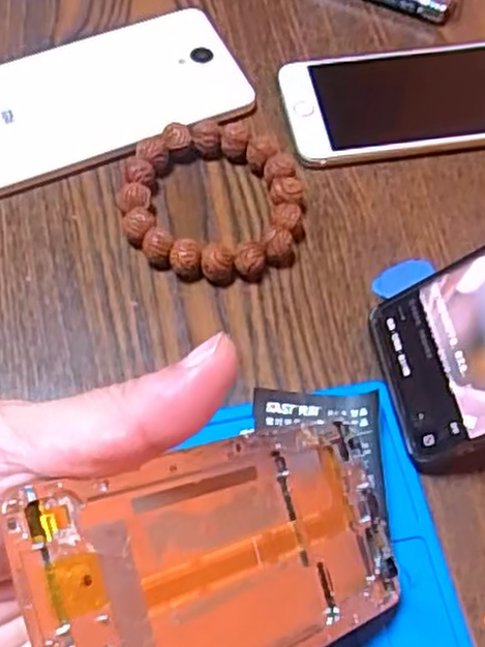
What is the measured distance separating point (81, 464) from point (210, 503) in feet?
0.154

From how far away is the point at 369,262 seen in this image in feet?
1.144

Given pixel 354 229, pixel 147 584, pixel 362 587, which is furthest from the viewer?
pixel 354 229

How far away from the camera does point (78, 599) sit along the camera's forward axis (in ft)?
0.537

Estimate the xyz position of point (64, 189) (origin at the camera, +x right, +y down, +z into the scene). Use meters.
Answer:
(-0.086, -0.061, 0.367)

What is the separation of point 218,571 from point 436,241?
0.707 ft

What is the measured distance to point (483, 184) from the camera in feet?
1.228

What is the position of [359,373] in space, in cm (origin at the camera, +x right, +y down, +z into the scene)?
(5.1, 2.3, 31.8)

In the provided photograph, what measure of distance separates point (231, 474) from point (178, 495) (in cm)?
2.2

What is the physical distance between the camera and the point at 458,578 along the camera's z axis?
271 mm

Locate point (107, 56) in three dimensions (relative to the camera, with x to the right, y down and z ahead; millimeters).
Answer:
(-69, -132, 401)

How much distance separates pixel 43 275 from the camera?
1.114 feet

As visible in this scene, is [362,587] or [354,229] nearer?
[362,587]

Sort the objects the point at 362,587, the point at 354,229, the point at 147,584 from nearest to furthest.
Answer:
the point at 147,584
the point at 362,587
the point at 354,229

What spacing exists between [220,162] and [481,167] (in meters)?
0.129

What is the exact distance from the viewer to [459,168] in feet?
1.247

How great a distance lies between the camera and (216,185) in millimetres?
372

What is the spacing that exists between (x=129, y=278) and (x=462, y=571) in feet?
0.640

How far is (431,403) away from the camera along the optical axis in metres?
0.293

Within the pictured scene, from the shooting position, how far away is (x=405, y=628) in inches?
10.12

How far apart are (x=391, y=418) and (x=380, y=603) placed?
0.274ft
